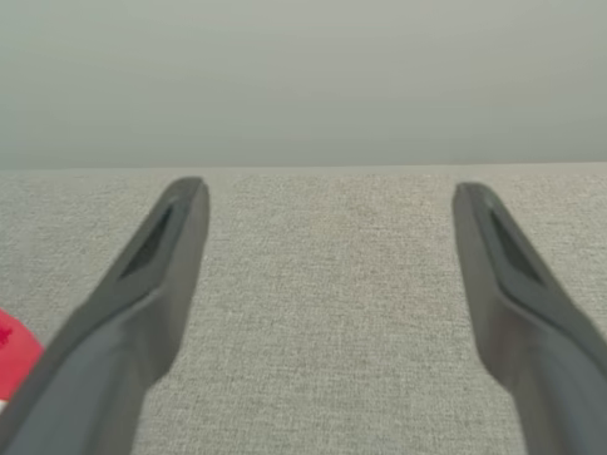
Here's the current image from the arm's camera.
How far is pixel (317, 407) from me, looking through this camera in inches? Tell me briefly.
About 10.5 in.
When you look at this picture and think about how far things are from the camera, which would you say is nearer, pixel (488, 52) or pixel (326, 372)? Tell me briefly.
Pixel (326, 372) is nearer.
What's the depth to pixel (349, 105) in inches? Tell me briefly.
Roughly 24.5 in.
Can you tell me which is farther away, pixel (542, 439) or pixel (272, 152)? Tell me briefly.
Pixel (272, 152) is deeper.
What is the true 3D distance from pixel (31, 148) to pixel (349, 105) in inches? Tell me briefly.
Roughly 15.5 in in a straight line.
